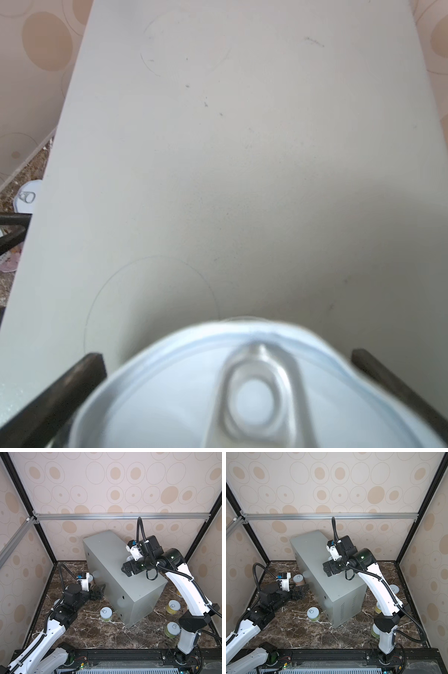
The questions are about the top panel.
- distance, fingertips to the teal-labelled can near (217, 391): 8 mm
